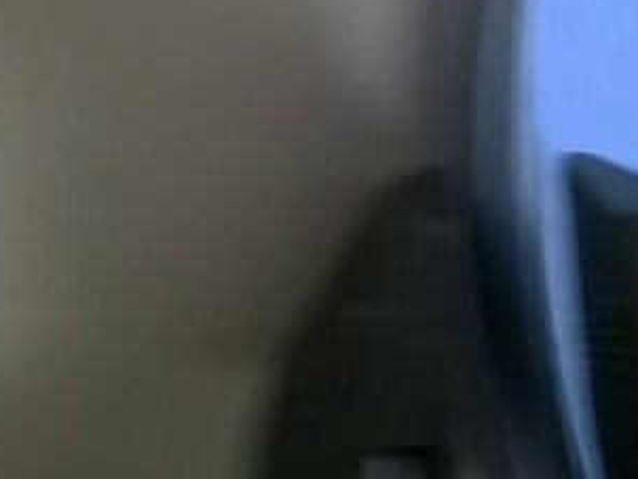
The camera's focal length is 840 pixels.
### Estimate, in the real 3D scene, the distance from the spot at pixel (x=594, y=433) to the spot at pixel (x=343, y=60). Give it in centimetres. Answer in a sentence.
The 3D distance between the spot at pixel (x=594, y=433) and the spot at pixel (x=343, y=60) comes to 5.3 centimetres.

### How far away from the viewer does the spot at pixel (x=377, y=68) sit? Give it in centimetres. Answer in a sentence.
The spot at pixel (x=377, y=68) is at a depth of 10.5 centimetres.

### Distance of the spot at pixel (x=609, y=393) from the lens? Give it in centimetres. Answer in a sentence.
The image puts the spot at pixel (x=609, y=393) at a depth of 7.3 centimetres.

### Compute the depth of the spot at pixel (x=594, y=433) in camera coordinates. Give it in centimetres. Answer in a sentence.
Seen from the camera, the spot at pixel (x=594, y=433) lies at a depth of 7.5 centimetres.

